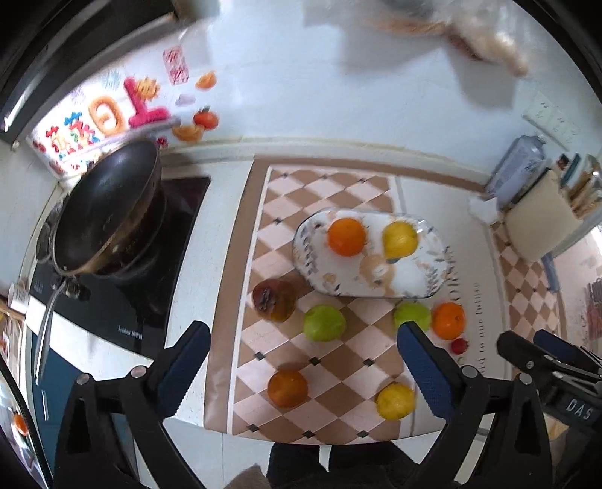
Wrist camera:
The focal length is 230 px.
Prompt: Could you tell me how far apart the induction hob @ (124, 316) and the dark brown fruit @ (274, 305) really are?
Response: about 31.6 cm

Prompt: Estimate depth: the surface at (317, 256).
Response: about 38.7 cm

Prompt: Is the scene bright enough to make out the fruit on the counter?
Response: Yes, the counter is well lit and the fruit is easy to see.

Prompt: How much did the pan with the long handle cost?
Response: Can't tell from the photo.

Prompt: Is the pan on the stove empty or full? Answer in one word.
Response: Empty

